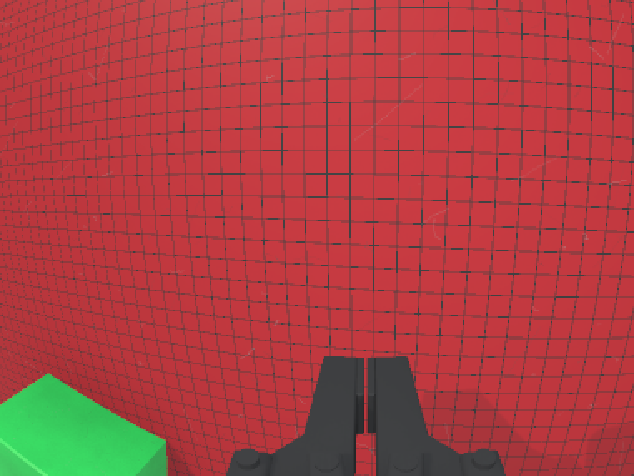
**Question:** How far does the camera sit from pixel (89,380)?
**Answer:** 8.1 in.

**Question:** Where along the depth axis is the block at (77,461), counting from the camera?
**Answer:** 6.5 in.

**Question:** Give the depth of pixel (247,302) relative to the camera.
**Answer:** 6.5 in.

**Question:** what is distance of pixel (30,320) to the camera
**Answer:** 8.3 in.

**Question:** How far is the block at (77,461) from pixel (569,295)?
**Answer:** 8.7 in.

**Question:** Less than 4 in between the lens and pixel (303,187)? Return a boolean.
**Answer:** False

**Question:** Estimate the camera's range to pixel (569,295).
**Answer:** 5.2 in.

